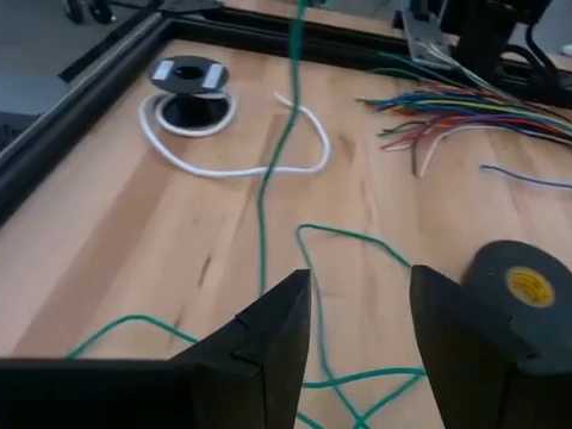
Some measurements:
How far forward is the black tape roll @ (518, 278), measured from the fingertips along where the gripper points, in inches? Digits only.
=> 4.8
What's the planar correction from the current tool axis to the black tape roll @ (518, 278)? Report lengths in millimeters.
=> right: 111; down: 65
